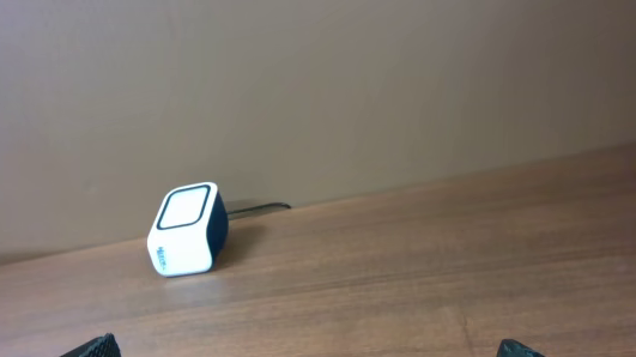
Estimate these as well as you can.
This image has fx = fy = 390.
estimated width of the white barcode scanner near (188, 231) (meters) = 0.115
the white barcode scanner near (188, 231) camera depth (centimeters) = 51.1
